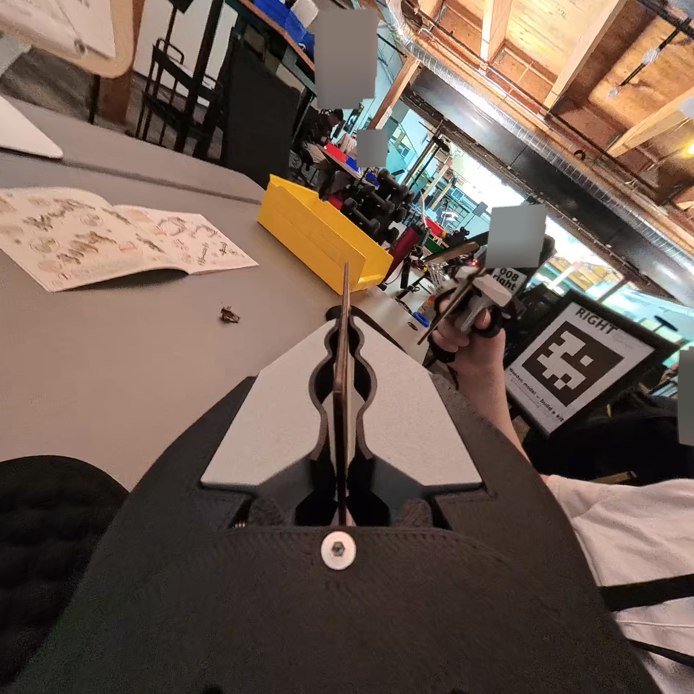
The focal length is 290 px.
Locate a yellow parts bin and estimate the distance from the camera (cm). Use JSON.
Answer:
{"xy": [319, 236], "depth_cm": 61.4}

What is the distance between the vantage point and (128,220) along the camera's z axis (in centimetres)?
37.9

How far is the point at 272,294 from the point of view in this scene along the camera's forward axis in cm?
47.8

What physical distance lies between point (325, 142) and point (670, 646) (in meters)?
5.527

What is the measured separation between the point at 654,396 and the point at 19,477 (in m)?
1.935

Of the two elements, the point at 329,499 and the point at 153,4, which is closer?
the point at 329,499

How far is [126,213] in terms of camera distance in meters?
0.392

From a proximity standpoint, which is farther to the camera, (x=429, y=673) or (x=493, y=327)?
(x=493, y=327)

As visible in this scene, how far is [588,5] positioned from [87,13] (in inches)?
210.39

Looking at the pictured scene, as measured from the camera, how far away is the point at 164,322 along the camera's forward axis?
1.001ft

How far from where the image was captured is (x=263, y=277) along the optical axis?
50.0cm

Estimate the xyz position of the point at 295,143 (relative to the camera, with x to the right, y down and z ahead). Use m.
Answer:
(-0.731, -2.897, 4.157)

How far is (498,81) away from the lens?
4796 mm

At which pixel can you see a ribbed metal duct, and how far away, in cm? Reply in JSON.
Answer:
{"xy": [425, 54], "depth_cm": 492.3}

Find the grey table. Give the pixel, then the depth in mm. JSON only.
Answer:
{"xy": [131, 360], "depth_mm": 254}

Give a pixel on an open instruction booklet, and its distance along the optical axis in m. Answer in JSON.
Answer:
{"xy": [112, 239], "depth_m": 0.323}

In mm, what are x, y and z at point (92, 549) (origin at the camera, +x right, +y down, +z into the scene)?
(-130, 103, 149)

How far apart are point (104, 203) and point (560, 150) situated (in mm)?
6485

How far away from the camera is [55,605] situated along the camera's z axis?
13.0 cm

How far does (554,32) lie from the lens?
12.613 ft

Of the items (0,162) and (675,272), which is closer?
(0,162)
